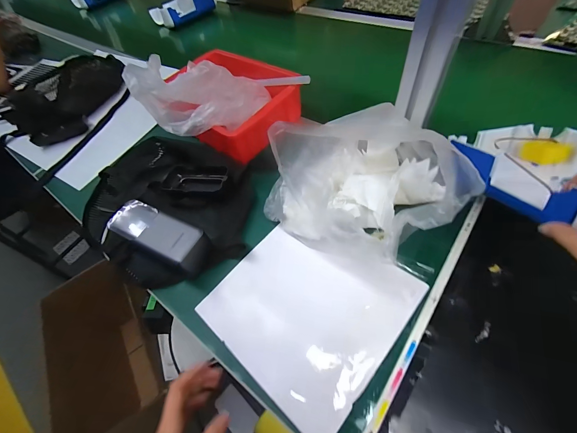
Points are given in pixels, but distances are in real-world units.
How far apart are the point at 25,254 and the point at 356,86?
61.55 inches

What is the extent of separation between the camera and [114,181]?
1.408 ft

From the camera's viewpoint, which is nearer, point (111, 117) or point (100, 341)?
point (111, 117)

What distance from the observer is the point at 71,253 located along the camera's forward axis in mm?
1274

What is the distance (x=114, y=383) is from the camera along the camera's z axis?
747 mm

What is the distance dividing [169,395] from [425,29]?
0.44m

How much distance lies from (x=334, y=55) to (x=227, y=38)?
0.43 m

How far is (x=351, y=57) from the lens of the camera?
3.532 feet

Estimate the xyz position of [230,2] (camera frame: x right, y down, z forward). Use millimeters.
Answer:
(-193, -716, 879)

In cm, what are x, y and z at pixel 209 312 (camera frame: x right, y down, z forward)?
(-9.4, 11.6, 31.6)

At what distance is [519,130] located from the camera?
0.36m

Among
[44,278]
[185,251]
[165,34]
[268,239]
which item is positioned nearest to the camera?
[185,251]

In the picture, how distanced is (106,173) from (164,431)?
366 mm

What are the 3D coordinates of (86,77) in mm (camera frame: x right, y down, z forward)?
(-490, -338, 637)

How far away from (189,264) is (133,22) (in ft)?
4.26

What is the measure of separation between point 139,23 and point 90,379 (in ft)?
4.38

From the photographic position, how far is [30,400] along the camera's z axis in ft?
3.49

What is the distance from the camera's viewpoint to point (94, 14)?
1.03 meters

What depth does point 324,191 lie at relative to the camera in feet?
1.12

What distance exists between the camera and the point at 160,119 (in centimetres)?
35.7

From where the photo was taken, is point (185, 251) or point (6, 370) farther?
point (6, 370)

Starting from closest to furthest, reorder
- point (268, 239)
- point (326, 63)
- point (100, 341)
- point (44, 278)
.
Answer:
point (268, 239)
point (100, 341)
point (326, 63)
point (44, 278)

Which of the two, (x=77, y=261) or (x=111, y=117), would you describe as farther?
(x=77, y=261)
